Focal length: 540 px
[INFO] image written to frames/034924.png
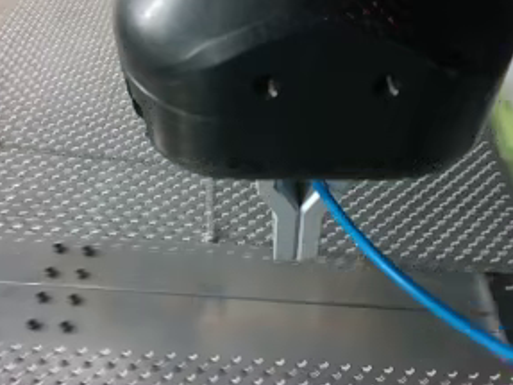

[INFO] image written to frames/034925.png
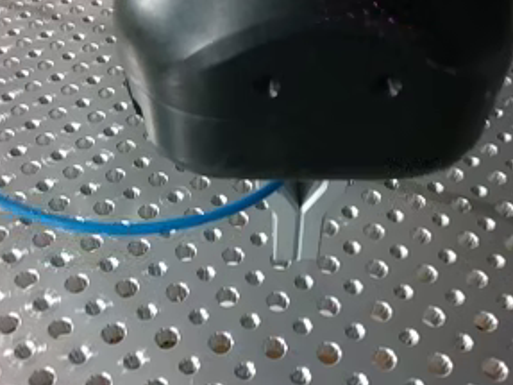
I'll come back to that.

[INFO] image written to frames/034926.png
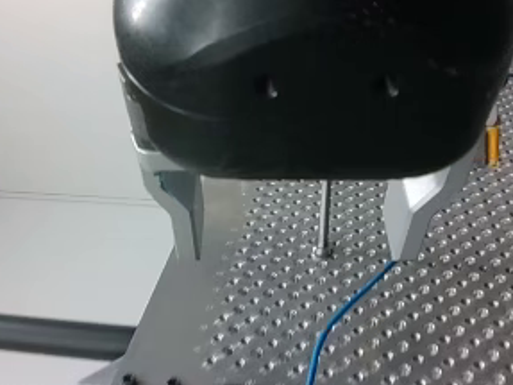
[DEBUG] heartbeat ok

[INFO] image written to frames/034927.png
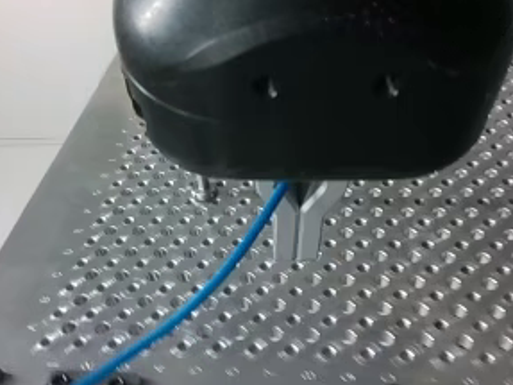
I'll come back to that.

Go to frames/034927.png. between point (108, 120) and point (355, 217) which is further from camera It's point (108, 120).
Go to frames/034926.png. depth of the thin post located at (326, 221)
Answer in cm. Depth: 45.1 cm.
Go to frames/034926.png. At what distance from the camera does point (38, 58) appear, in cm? Somewhere near 150.9 cm.
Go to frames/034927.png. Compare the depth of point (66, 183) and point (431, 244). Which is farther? Point (66, 183).
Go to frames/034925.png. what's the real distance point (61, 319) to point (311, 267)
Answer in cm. Straight line: 10.1 cm.
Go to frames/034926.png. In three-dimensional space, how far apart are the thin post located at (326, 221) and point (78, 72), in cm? That's roughly 124.8 cm.
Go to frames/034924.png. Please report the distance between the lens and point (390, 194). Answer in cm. It's about 66.2 cm away.
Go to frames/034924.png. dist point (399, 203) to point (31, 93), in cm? approx 50.6 cm
